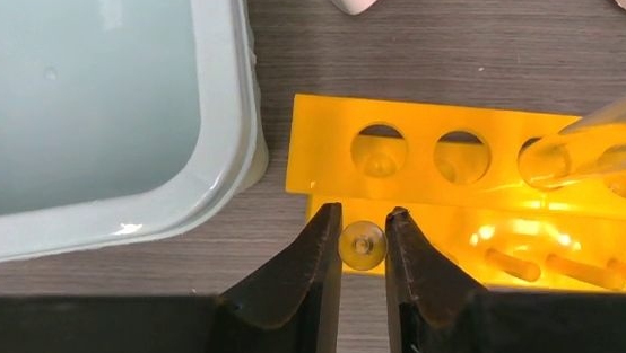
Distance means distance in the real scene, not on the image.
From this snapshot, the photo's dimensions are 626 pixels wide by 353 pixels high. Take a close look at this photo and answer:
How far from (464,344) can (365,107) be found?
0.493 feet

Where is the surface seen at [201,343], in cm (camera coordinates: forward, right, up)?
(3.8, -0.8, -1.3)

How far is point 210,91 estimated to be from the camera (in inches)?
5.49

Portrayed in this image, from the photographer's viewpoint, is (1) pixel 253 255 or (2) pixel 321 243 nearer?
(2) pixel 321 243

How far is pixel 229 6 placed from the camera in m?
0.141

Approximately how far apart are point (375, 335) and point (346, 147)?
5.07 inches

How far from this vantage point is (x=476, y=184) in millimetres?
179

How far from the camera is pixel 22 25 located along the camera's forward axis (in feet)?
1.006

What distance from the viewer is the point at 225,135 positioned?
13.8 centimetres

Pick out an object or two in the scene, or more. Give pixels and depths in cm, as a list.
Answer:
- bin (220, 51): 14.0 cm

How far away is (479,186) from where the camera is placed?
17.8cm

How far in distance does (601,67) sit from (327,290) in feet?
0.817

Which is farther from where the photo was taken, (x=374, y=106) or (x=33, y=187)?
(x=33, y=187)

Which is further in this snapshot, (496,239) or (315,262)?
(496,239)

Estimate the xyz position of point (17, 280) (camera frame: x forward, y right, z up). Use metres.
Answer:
(0.296, -0.164, -0.058)

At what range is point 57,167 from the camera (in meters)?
0.296

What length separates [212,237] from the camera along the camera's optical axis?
0.930 ft

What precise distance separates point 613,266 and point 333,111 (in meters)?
0.167
